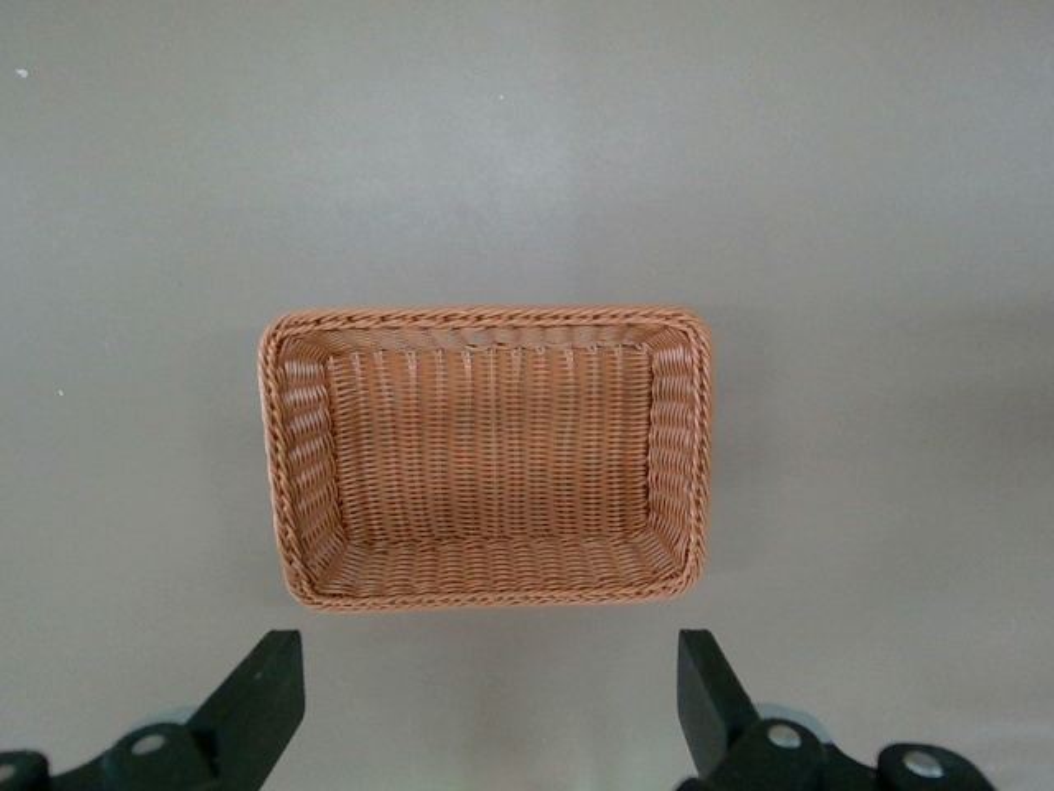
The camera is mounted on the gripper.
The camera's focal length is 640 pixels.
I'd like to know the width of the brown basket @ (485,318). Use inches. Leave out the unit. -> 9.5
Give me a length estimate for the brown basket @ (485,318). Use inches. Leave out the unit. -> 13.5
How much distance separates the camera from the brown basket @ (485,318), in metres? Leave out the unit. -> 0.477
